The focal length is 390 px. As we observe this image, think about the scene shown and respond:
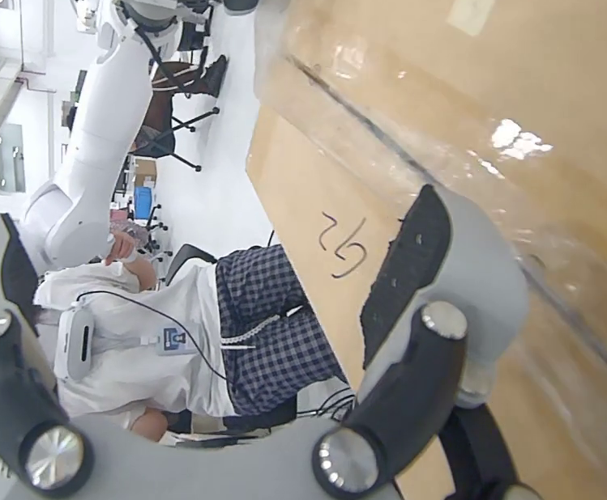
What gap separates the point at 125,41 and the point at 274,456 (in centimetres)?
43.7

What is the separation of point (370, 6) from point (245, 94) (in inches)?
87.40

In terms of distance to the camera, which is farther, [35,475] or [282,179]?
[282,179]

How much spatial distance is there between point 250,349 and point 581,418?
32.23 inches

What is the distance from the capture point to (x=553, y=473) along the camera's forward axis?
138mm

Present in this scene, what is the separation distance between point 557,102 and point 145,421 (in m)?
1.036

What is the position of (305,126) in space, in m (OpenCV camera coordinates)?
(0.000, -0.083, 0.261)

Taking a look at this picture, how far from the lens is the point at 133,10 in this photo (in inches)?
12.61

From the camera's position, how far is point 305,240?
0.273 meters

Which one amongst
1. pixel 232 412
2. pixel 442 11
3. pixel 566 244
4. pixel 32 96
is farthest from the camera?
pixel 32 96

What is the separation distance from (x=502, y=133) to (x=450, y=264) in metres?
0.081

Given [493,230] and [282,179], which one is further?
[282,179]

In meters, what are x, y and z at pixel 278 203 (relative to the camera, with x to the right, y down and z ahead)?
(-0.021, -0.035, 0.306)

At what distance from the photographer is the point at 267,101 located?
1.002 feet

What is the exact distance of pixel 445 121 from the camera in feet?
0.537

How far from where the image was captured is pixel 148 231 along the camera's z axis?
388.7 cm

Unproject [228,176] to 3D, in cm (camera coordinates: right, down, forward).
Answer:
(-49.1, -46.0, 244.8)

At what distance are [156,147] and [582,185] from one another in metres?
2.899

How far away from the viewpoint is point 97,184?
1.561 feet

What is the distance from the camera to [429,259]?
9.2cm

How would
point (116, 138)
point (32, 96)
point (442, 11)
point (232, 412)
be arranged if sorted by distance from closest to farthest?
point (442, 11), point (116, 138), point (232, 412), point (32, 96)

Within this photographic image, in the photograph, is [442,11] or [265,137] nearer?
[442,11]

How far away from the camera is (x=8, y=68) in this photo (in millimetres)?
4764
